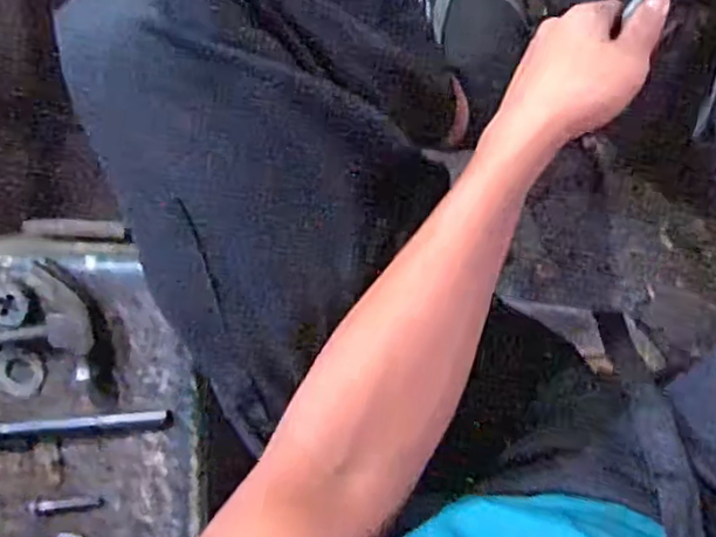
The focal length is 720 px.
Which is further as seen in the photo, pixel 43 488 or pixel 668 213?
pixel 668 213

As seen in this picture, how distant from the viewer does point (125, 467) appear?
63.9 centimetres

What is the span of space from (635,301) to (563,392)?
478 mm

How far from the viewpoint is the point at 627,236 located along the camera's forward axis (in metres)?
0.907

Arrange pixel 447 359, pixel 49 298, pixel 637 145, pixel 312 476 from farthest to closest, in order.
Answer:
pixel 637 145
pixel 49 298
pixel 447 359
pixel 312 476

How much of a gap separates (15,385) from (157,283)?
28.8 cm

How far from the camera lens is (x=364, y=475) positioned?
371 millimetres

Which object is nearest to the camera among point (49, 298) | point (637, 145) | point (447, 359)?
point (447, 359)

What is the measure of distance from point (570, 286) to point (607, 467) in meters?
0.515

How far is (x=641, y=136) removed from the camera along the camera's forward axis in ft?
2.873

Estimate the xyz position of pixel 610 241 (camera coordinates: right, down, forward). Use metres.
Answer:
(0.325, -0.035, 0.912)

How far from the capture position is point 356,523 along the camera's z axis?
0.364 meters

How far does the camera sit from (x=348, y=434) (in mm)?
372

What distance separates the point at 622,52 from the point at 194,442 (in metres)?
0.449

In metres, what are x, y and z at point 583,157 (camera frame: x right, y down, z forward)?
(0.286, -0.141, 0.891)

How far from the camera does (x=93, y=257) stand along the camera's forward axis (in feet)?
2.037

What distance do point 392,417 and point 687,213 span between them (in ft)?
2.152

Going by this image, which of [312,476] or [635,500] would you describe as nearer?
[312,476]

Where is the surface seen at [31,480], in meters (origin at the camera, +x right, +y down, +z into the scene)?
(-0.282, 0.182, 0.660)

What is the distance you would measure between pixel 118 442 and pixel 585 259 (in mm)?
591

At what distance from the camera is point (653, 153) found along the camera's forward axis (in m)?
0.879

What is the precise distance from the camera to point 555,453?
445 mm

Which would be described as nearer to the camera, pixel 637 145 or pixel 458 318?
pixel 458 318
